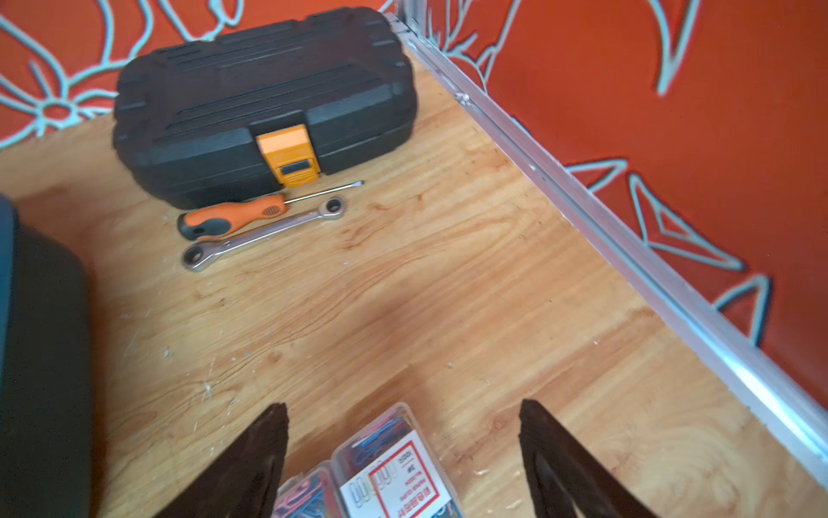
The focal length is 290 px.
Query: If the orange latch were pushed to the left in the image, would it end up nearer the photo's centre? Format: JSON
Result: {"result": "no"}
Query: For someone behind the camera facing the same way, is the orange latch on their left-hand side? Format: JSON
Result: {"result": "yes"}
